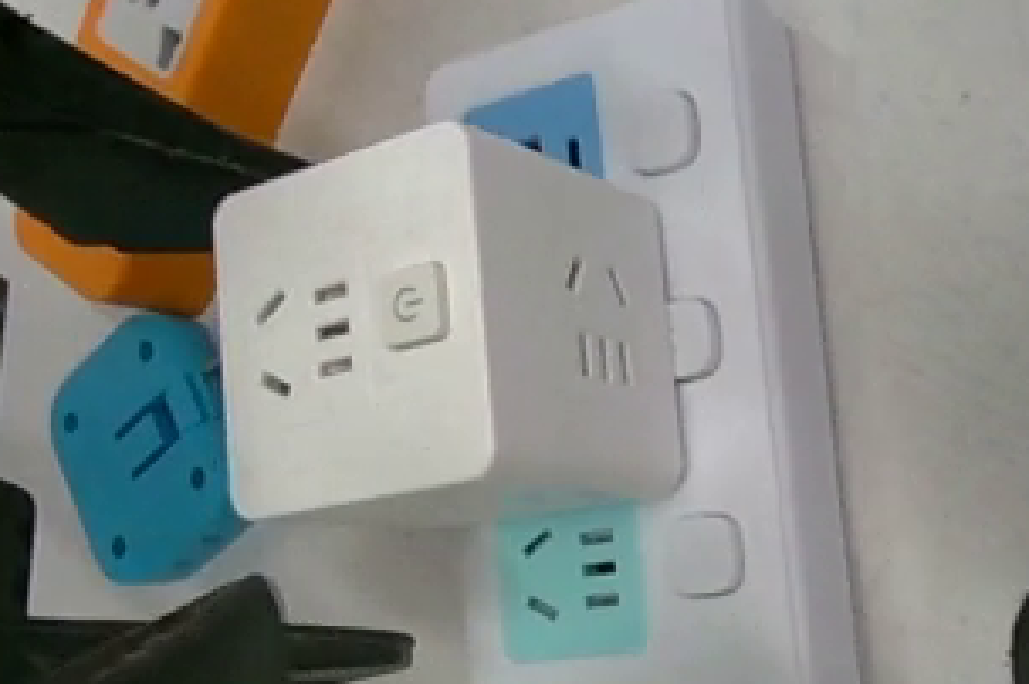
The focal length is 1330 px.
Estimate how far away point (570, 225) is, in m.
0.233
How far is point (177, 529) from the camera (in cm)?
34.8
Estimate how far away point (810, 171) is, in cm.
28.1
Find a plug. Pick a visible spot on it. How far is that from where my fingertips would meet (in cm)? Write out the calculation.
Where the fingertips would meet: at (645, 618), depth ≈ 14.9 cm
Plug: at (441, 299), depth ≈ 20.9 cm
Ahead = object depth − fingertip depth = 20.9 − 14.9 = 6.0 cm
Right of the fingertips ≈ -3.5 cm
Down from the fingertips ≈ -4.3 cm
Straight-line distance = √(ahead² + right² + down²) = √(6.0² + (-3.5)² + (-4.3)²) = 8.2 cm
